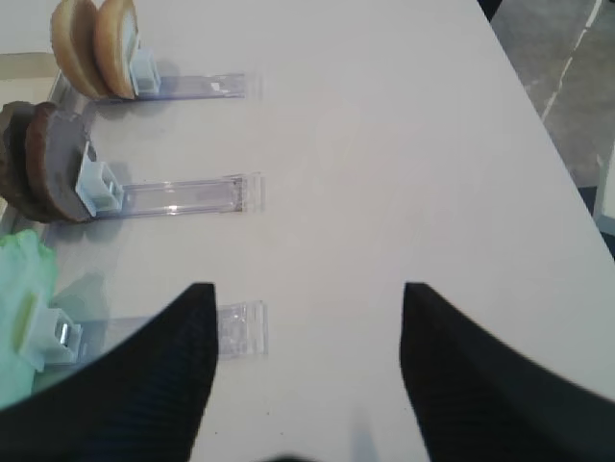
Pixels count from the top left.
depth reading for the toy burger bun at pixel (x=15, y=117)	33.3 cm
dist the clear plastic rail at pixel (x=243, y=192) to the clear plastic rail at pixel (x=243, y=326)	12.4 cm
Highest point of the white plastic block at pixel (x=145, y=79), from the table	4.7 cm
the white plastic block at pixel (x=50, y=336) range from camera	29.3 cm
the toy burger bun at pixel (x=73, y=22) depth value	40.9 cm
